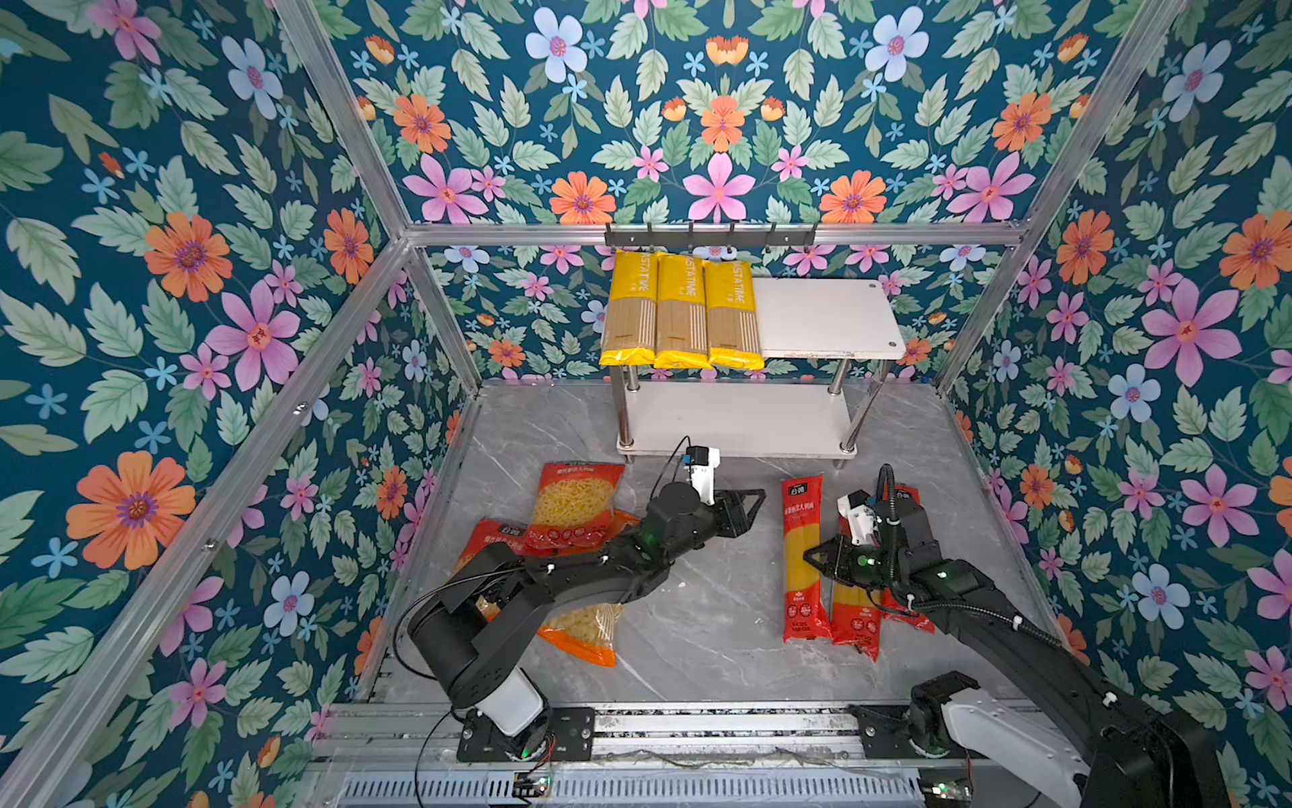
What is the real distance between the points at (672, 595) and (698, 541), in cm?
22.3
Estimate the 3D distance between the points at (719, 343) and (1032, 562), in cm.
77.9
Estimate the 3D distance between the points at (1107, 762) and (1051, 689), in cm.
7.0
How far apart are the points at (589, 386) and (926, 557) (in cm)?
86.2
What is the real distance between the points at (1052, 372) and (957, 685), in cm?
59.7
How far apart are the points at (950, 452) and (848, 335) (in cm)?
47.3
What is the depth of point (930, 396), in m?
1.212
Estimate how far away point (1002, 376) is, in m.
1.052
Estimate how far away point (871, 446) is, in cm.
111.4
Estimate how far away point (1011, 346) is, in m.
1.023
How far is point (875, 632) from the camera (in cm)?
82.8
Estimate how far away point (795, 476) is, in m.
1.059
